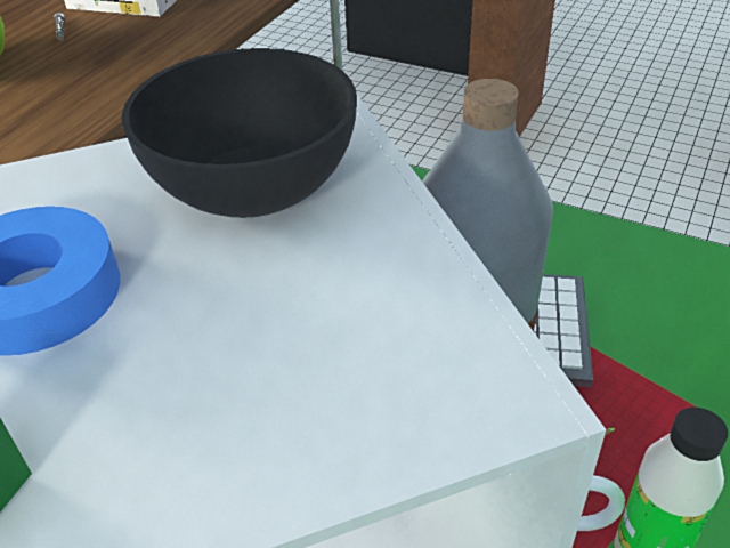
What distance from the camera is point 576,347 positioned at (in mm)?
682

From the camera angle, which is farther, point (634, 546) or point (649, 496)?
point (634, 546)

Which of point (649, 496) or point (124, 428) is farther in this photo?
point (649, 496)

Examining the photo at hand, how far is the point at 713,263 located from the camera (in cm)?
78.2

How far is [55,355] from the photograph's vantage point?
0.969 ft

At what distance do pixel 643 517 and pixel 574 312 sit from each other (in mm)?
242

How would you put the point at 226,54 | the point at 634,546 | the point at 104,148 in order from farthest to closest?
the point at 634,546
the point at 104,148
the point at 226,54

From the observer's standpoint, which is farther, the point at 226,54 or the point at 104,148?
the point at 104,148

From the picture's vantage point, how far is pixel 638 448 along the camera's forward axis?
0.623 metres

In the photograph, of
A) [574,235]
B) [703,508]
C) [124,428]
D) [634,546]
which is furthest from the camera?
[574,235]

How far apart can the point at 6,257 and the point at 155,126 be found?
90 mm

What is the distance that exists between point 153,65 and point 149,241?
13.56 inches

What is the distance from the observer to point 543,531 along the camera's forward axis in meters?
0.321

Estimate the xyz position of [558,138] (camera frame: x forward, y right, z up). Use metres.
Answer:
(2.387, 0.593, 0.415)

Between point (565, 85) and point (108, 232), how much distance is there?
248.9 centimetres

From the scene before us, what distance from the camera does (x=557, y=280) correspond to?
751 mm

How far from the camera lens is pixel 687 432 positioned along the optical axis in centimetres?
45.9

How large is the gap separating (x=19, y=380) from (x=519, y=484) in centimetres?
20.5

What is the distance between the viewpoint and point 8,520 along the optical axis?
0.802 feet

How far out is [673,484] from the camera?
0.473 m

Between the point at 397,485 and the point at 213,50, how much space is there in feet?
1.643

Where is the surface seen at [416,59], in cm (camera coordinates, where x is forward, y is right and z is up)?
(274.1, 18.3, 75.3)

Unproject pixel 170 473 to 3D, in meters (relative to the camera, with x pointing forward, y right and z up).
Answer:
(0.255, -0.064, -0.065)
